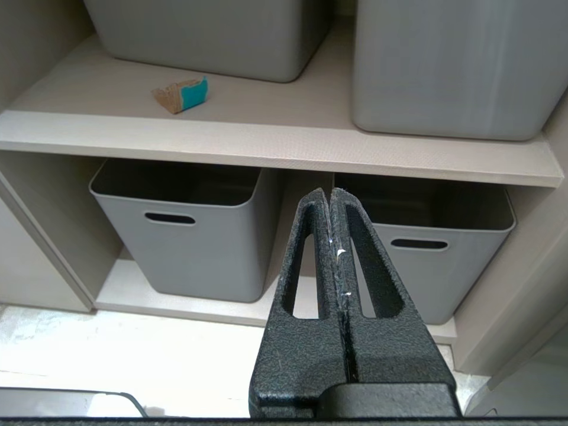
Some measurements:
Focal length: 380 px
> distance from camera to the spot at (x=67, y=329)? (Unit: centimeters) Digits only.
77.9
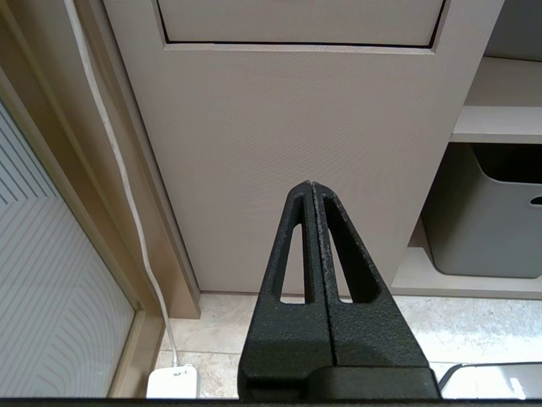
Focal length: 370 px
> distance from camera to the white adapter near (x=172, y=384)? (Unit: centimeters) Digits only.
68.8
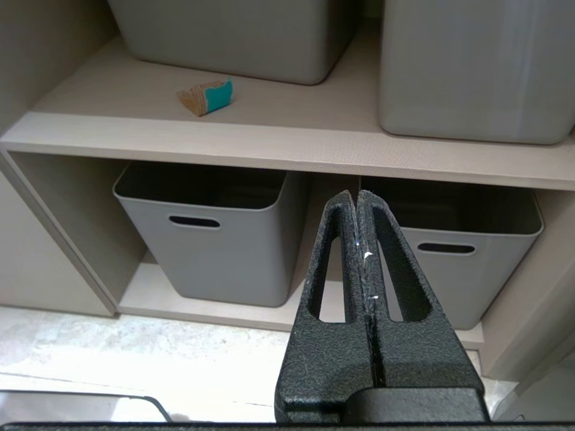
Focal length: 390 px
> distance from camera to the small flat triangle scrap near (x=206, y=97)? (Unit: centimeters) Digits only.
51.0
